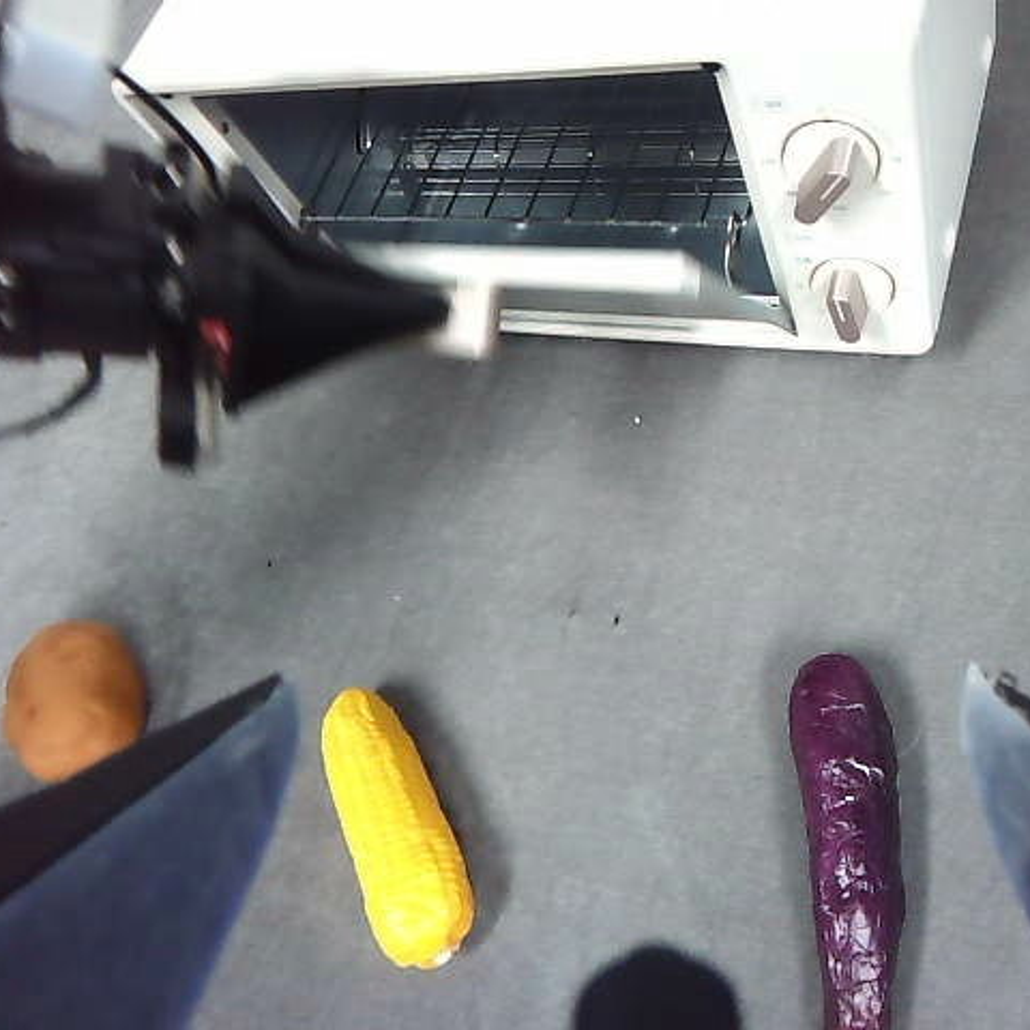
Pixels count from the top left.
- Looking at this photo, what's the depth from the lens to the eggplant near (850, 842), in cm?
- 36.6cm.
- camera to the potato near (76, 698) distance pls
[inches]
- 19.1in.
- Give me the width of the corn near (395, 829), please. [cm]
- 4.3cm.
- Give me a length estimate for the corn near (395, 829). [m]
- 0.129m.
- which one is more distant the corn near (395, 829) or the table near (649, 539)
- The table.
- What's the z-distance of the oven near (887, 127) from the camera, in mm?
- 340mm.
